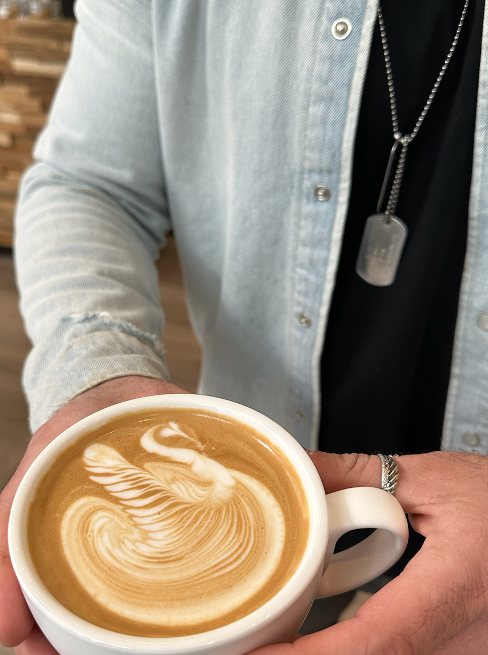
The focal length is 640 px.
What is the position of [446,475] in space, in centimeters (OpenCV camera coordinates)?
(17, 13, 55)

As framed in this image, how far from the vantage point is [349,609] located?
152cm

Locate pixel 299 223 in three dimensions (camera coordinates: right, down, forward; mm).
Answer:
(67, -127, 797)

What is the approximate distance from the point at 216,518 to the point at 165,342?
1954mm

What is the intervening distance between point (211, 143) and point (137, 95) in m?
0.11

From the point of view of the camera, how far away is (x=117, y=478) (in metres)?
0.54

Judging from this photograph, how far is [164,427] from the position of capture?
58 cm

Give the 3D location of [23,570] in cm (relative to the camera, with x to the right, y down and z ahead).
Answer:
(-16, 18, 46)

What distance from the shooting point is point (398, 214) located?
31.5 inches

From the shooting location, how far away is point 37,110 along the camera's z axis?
96.3 inches

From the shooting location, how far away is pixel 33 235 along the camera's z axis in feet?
2.61

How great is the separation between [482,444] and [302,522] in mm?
428

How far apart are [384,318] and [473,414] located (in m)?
0.17

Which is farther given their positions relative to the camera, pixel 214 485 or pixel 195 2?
pixel 195 2

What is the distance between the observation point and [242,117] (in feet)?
2.56

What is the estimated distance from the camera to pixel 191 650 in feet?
1.38

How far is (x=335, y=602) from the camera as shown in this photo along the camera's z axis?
3.30 feet

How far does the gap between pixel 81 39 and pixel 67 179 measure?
0.18 metres

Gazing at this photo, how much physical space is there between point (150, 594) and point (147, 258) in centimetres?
52

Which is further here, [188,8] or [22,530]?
[188,8]

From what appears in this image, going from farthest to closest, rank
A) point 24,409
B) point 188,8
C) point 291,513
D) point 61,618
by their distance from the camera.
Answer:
point 24,409, point 188,8, point 291,513, point 61,618

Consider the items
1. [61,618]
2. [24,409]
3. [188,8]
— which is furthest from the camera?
[24,409]

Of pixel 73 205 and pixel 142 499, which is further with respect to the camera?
pixel 73 205
